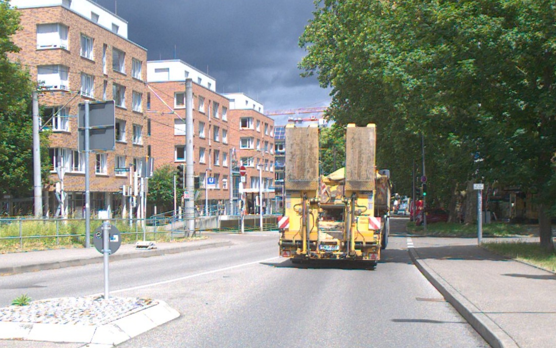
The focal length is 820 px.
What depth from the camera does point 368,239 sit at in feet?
67.2

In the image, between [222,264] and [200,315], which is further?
[222,264]

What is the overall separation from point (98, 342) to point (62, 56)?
5079 cm

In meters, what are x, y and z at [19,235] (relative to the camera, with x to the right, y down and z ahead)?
(-7.86, 1.78, 24.45)

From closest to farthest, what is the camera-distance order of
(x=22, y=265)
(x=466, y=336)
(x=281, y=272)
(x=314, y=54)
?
1. (x=466, y=336)
2. (x=22, y=265)
3. (x=281, y=272)
4. (x=314, y=54)

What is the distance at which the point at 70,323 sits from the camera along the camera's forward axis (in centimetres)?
949

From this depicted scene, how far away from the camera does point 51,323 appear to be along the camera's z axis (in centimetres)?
938

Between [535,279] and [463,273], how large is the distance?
2050mm

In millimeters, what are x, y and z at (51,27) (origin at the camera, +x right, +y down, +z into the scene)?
(-15933, -9804, 57223)

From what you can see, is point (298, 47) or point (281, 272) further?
point (298, 47)

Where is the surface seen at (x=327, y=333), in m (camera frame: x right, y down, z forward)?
(0.61, 1.88, 10.20)

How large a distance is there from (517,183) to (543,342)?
16.0 metres

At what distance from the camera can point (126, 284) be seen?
16.0 m

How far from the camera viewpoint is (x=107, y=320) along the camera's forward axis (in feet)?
31.6

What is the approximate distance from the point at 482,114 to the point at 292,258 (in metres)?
7.16

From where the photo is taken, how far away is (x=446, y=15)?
69.9 feet

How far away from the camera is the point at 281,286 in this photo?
16.3m

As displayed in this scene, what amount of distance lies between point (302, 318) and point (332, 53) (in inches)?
1601

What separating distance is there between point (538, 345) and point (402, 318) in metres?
3.31

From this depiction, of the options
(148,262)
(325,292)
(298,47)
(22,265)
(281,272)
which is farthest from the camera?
(298,47)

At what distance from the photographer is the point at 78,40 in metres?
59.7

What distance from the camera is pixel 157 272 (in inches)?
746

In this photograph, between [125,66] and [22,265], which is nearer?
[22,265]
